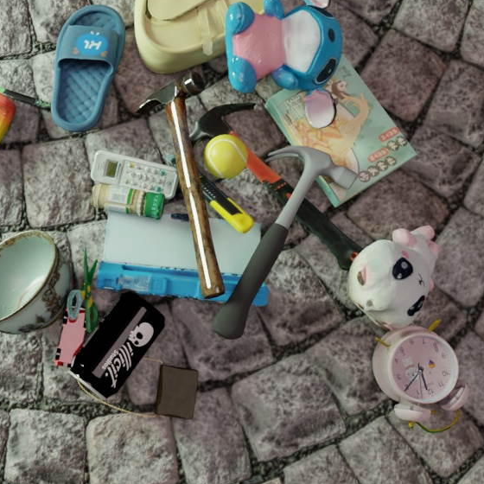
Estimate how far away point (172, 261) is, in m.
1.114
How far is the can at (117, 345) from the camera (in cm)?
114.9
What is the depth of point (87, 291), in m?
1.153
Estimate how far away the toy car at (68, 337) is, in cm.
118.4
